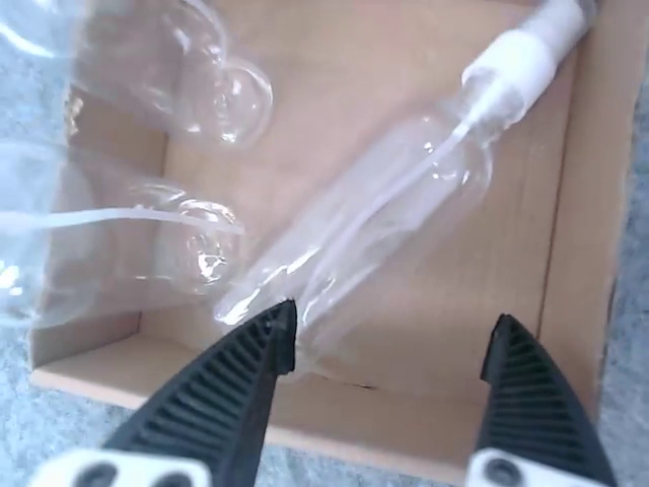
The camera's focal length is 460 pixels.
1. Estimate the distance between the camera and the point at (71,468).
0.073 meters
2. Depth comparison between the capped bottle at (407,193) and the cardboard box at (583,203): which is farther?
the capped bottle
3. Which of the two, the point at (15,393) or the point at (404,276), is further from the camera?
the point at (15,393)
